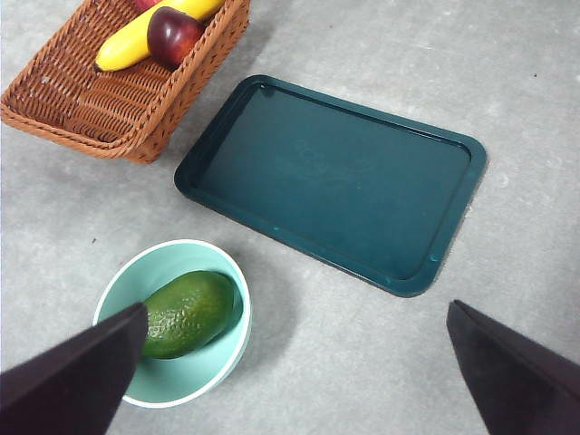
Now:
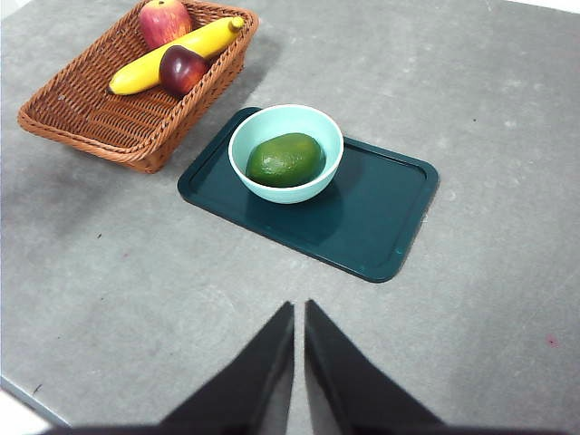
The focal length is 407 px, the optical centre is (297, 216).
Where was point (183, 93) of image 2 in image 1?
[175, 66]
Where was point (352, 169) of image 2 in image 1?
[377, 150]
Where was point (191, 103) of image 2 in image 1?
[182, 79]
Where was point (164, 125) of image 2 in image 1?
[151, 111]
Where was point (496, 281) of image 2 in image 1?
[558, 295]
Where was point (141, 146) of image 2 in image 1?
[125, 139]
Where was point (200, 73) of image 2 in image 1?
[193, 40]
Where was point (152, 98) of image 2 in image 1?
[146, 71]
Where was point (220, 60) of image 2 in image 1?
[215, 21]
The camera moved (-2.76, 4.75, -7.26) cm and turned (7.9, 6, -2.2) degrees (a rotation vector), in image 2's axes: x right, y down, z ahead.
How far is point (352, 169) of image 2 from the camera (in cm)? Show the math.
In image 1: (377, 150)
Lens distortion: small
Corrected for the turn = (377, 150) rotated by (-7.9, -6, 2.2) degrees = (334, 209)
Parallax in y = 209 − 169 = 40 px
Pixels from centre = 209 − 216 = -7 px
Depth = (focal length × move down − pixels from centre × move ahead) ÷ parallax = (407 × 4.75 − (-7) × (-7.26)) ÷ 40 = (1933.25 − 50.82) ÷ 40 = 1882.43 ÷ 40 = 47.1 cm
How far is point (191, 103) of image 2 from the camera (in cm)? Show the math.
In image 1: (182, 79)
Lens distortion: small
Corrected for the turn = (182, 79) rotated by (-7.9, -6, 2.2) degrees = (144, 130)
Parallax in x = 144 − 191 = -47 px
Pixels from centre = 144 − 297 = -153 px
Depth = (focal length × move right − pixels from centre × move ahead) ÷ parallax = (407 × (-2.76) − (-153) × (-7.26)) ÷ (-47) = (-1123.32 − 1110.78) ÷ (-47) = -2234.1 ÷ (-47) = 47.5 cm
